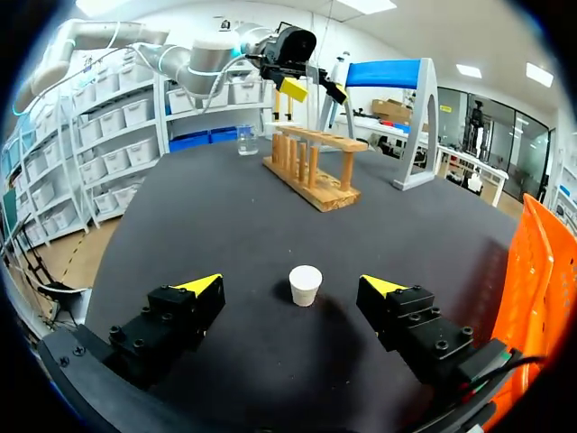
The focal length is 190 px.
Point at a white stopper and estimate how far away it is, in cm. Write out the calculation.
Position in the image: (305, 285)
Edges: (290, 286), (319, 286)
Size in pixels = 319 - 290 = 29 px
Physical size ≈ 1.8 cm
Depth = focal length · physical size / size in pixels = 190 · 1.8 / 29 = 11.8 cm
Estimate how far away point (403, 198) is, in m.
0.274
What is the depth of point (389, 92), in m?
3.006
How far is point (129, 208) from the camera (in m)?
0.248
